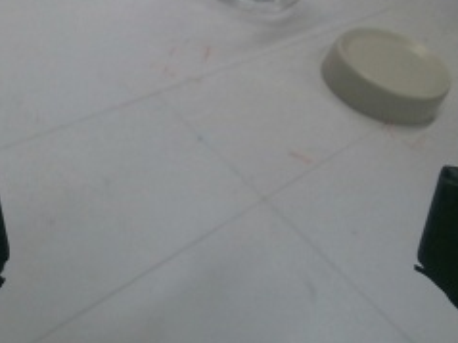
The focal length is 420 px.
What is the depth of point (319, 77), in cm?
28.6
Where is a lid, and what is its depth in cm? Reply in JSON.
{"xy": [388, 75], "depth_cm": 27.2}
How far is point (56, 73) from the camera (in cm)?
23.7
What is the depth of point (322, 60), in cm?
30.0
